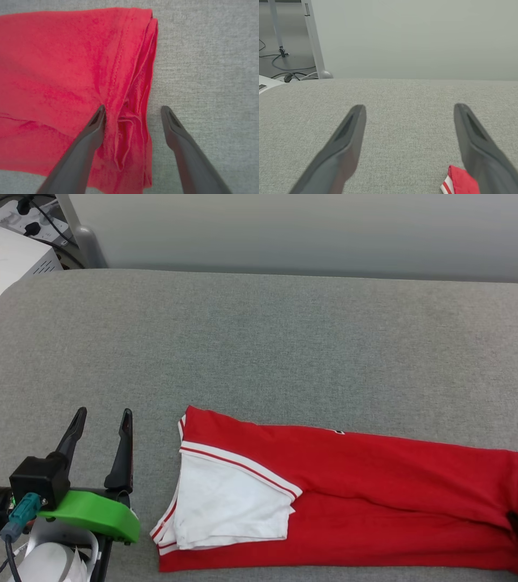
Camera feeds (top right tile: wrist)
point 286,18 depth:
2111 millimetres.
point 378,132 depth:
304 millimetres.
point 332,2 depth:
514 millimetres.
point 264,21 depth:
2083 millimetres.
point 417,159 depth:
262 millimetres.
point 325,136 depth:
304 millimetres.
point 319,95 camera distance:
390 millimetres.
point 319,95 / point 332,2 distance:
248 millimetres.
